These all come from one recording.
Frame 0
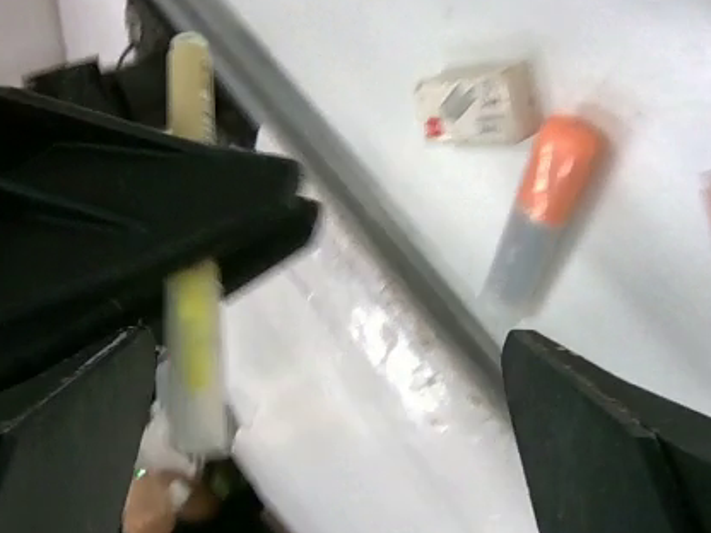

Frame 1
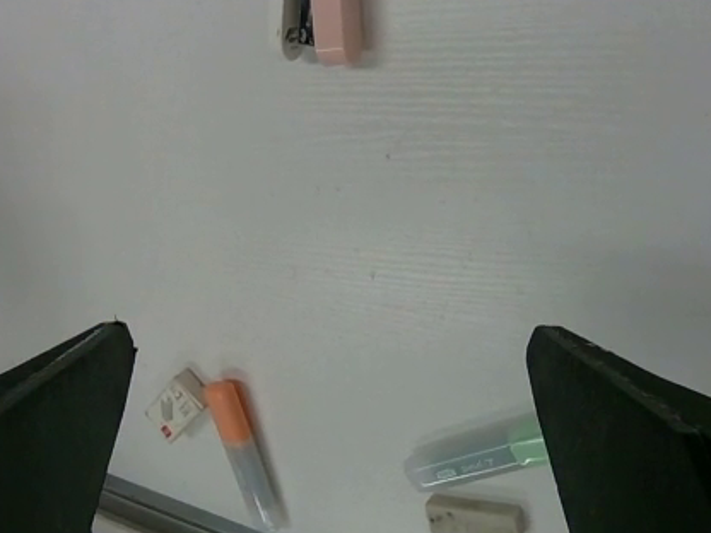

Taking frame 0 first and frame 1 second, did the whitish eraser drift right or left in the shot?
left
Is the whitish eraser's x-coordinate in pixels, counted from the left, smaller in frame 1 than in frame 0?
yes
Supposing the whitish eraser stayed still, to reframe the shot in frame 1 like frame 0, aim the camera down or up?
down
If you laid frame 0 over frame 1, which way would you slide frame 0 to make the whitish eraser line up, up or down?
down
